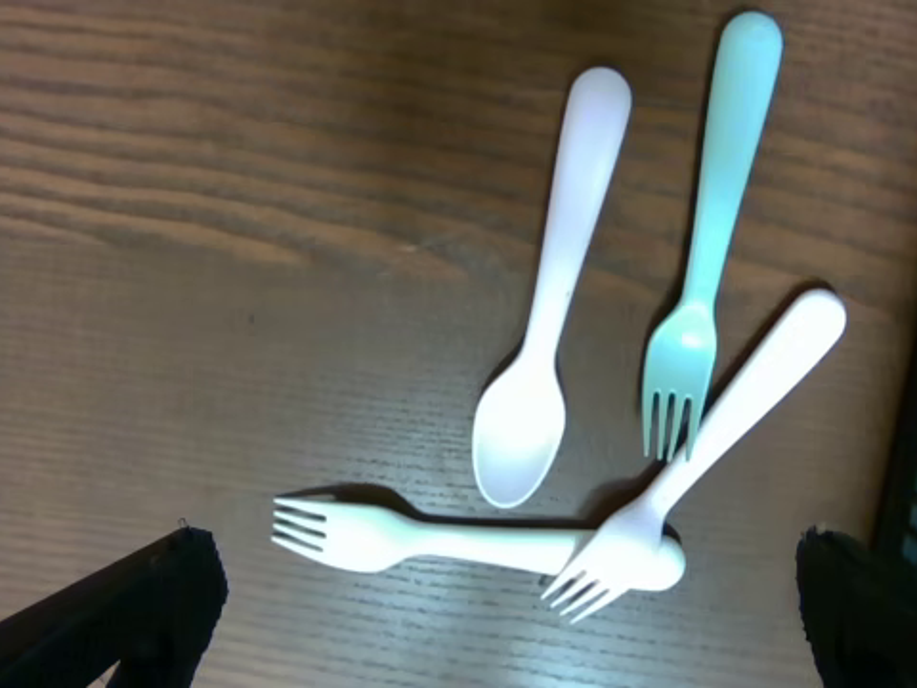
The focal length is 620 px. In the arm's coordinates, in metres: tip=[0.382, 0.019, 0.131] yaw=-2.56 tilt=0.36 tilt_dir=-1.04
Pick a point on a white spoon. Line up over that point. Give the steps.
White spoon: pixel (522, 408)
Going straight down, the gripper lands at: (492, 401)
Gap right in the picture ~ 0.011 m
Gap up in the picture ~ -0.001 m
Picture right, in the arm's axes = (cos(yaw), sin(yaw)) = (cos(-2.56), sin(-2.56)) = (-0.836, -0.549)
Picture up, in the arm's axes = (-sin(yaw), cos(yaw)) = (0.549, -0.836)
Move = gap right * picture right + gap up * picture up = 0.011 * (-0.836, -0.549) + (-0.001) * (0.549, -0.836) = (-0.010, -0.005) m
New position = tip + move = (0.382, 0.019) + (-0.010, -0.005) = (0.372, 0.014) m
Length of the move = sqrt((-0.010)**2 + (-0.005)**2) = 0.011 m
Lined up to begin with (within 0.02 m)? 0.011 < 0.02, so yes
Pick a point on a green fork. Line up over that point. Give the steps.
Green fork: pixel (679, 362)
Going straight down, the gripper lands at: (492, 401)
Gap right in the picture ~ 0.069 m
Gap up in the picture ~ 0.016 m
Picture right, in the arm's axes = (cos(yaw), sin(yaw)) = (cos(-2.56), sin(-2.56)) = (-0.836, -0.549)
Picture up, in the arm's axes = (-sin(yaw), cos(yaw)) = (0.549, -0.836)
Move = gap right * picture right + gap up * picture up = 0.069 * (-0.836, -0.549) + 0.016 * (0.549, -0.836) = (-0.049, -0.051) m
New position = tip + move = (0.382, 0.019) + (-0.049, -0.051) = (0.333, -0.032) m
Length of the move = sqrt((-0.049)**2 + (-0.051)**2) = 0.071 m
Lined up to begin with (within 0.02 m)? 0.071 >= 0.02, so no
